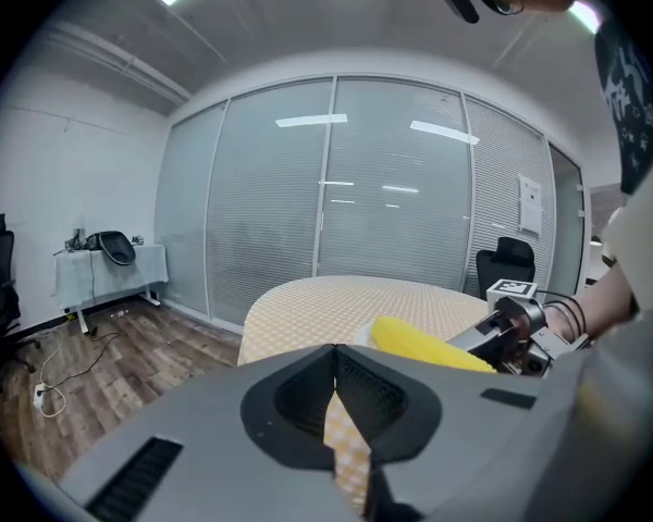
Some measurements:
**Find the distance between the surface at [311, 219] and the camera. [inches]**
45.3

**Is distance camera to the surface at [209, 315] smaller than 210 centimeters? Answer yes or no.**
yes

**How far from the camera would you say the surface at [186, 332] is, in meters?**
1.212

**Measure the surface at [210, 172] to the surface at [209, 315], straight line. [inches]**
55.9

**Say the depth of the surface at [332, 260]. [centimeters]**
116.0

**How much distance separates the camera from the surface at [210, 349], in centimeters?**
108.8

